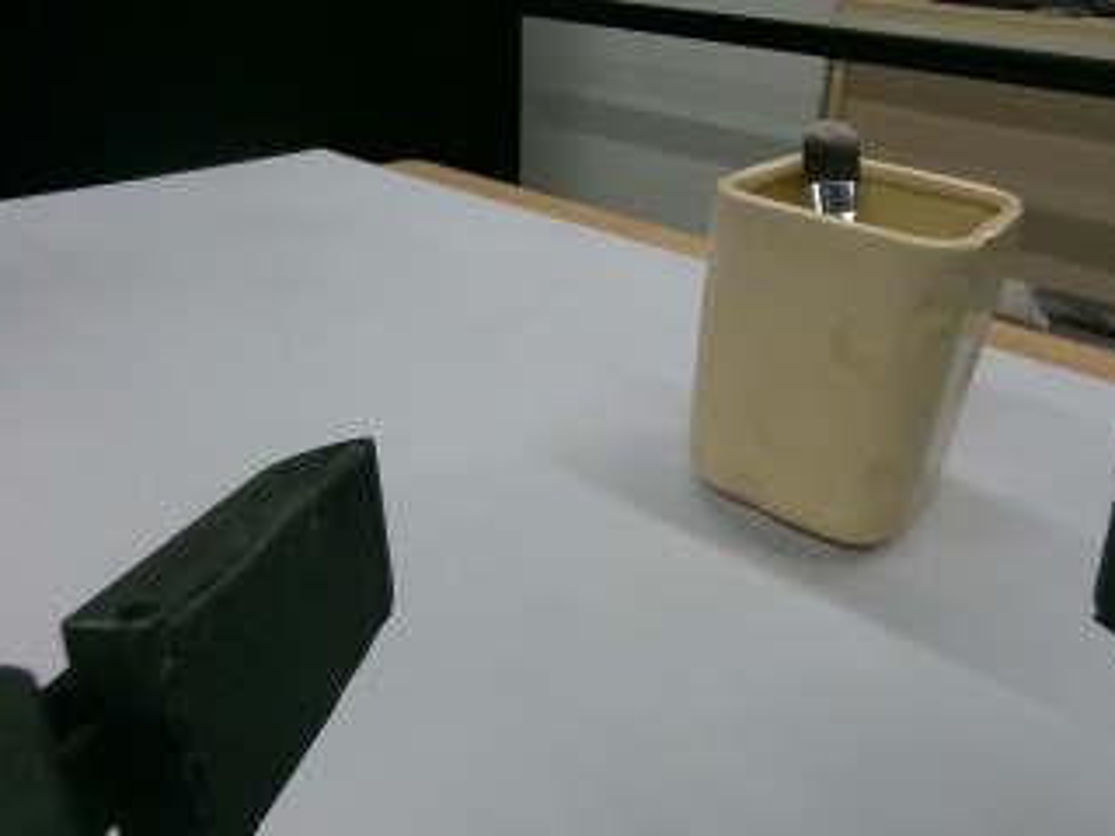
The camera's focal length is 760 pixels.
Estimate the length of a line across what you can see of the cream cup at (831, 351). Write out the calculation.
Real size ≈ 13.1 cm
Edge pixels: (789, 524), (879, 162)
Size in pixels = √((879 - 789)² + (524 - 162)²) = 373 px
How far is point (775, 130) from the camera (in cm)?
149.7
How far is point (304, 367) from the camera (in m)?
0.330
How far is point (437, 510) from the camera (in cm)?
25.3
